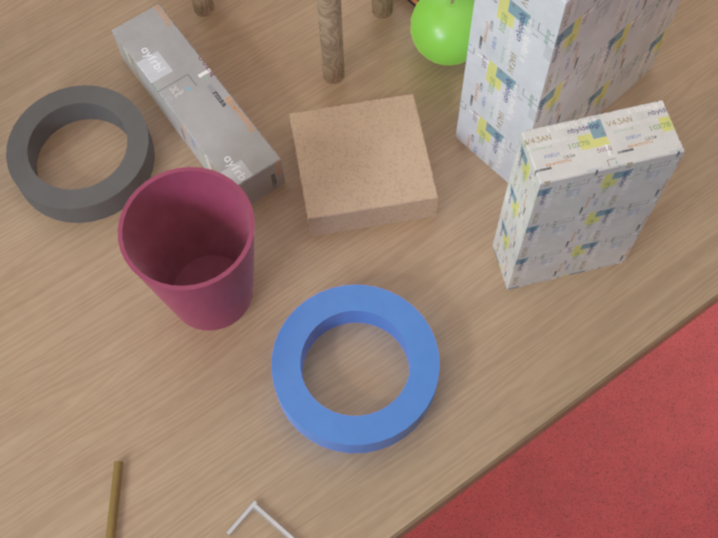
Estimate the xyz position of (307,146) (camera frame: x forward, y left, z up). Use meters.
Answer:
(0.756, 0.038, 0.091)

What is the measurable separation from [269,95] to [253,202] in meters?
0.098

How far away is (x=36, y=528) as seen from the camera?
67.7cm

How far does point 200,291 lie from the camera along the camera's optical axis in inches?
24.99

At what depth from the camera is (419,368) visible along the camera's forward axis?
0.693 meters

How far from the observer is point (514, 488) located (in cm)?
128.7

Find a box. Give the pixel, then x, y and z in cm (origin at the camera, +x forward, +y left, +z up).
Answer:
(198, 103), at (76.4, 12.1, 12.5)

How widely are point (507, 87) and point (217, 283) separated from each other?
0.770 ft

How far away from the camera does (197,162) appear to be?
31.01 inches

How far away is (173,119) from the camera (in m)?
0.778

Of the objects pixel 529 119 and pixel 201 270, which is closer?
pixel 529 119

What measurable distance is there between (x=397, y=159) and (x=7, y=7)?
0.366m

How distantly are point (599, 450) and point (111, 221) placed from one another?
78.1 centimetres

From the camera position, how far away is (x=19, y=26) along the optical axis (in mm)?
842

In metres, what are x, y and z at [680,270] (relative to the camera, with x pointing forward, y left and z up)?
(0.745, -0.237, -0.001)

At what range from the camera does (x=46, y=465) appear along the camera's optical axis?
0.694 m

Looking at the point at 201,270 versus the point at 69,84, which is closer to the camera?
the point at 201,270

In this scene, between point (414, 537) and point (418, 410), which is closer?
point (418, 410)
